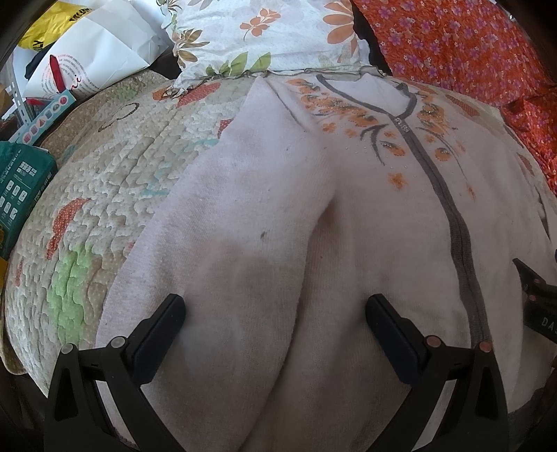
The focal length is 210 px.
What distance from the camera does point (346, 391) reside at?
7.3 centimetres

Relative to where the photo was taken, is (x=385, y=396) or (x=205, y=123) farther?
(x=205, y=123)

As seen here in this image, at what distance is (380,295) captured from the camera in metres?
0.091

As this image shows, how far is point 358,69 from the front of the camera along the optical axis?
304 millimetres

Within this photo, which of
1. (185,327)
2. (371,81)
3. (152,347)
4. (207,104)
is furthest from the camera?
(207,104)

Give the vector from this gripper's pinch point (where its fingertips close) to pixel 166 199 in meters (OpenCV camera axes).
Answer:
(-0.077, -0.059, 0.006)

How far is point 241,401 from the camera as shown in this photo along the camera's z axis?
0.238 feet

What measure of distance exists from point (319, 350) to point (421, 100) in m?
0.329

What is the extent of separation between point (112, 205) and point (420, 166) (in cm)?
29.3

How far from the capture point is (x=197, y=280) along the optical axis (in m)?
0.104

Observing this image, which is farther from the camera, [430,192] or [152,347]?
[430,192]

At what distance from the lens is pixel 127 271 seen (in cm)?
11.0

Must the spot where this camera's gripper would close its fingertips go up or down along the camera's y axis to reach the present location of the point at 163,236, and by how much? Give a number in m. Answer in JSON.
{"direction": "up", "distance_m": 0.033}

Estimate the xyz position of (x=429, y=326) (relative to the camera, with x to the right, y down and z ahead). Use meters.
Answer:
(0.080, 0.048, 0.082)

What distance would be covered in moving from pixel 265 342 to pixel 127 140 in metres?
0.329

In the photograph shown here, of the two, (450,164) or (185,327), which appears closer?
(185,327)

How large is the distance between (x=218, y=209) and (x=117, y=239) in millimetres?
98

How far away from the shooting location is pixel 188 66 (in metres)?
0.315

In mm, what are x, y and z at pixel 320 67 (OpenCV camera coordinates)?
(83, -311, 308)

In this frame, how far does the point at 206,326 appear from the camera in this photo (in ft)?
0.297

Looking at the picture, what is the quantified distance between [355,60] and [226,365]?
0.495 meters

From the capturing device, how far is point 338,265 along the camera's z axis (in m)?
0.107

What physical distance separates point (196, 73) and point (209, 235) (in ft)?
1.285

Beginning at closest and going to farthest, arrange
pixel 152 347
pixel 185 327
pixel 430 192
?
pixel 152 347 → pixel 185 327 → pixel 430 192

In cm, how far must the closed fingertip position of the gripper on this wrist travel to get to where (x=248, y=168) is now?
8.4

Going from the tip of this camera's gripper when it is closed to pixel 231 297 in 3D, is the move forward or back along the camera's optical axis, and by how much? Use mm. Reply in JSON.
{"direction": "back", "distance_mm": 34}

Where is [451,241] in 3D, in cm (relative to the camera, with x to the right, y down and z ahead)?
(11.6, 0.6, 10.6)
